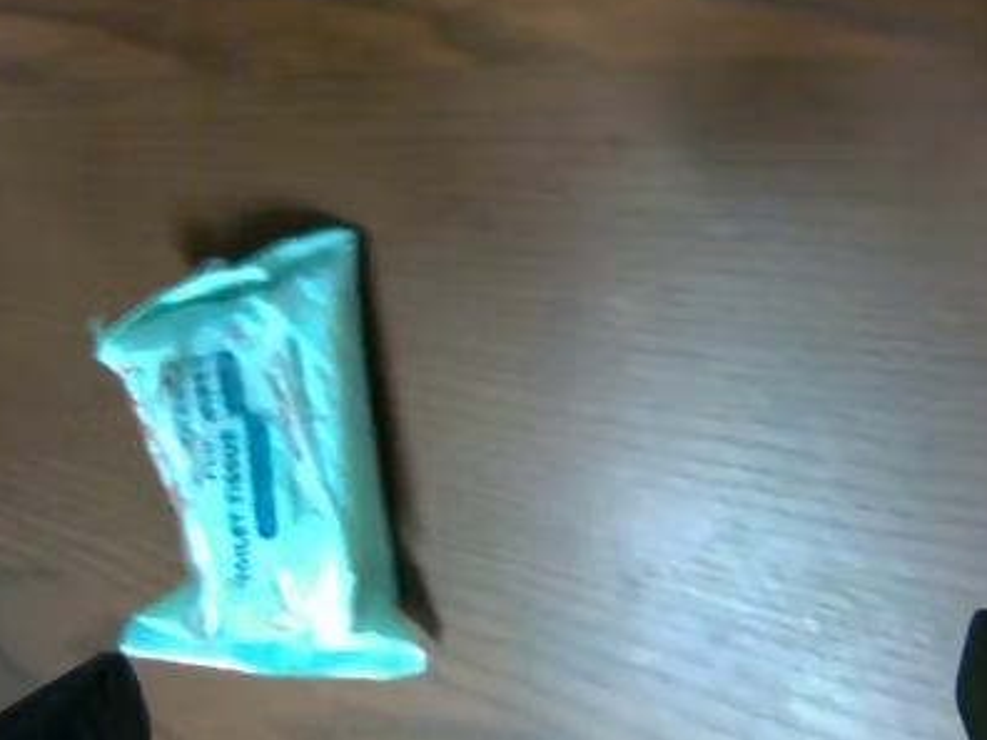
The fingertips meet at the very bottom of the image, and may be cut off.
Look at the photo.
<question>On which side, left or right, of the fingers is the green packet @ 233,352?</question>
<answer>left</answer>
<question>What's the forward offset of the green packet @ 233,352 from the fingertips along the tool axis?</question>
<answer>about 118 millimeters</answer>
